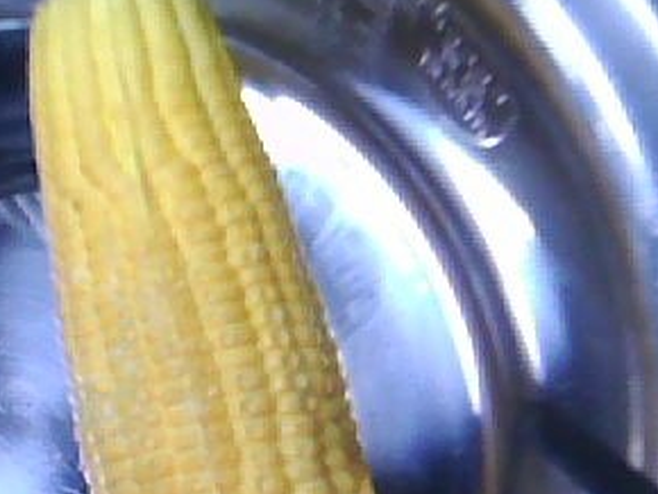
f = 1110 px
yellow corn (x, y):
<205, 393>
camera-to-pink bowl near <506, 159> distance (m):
Not found.
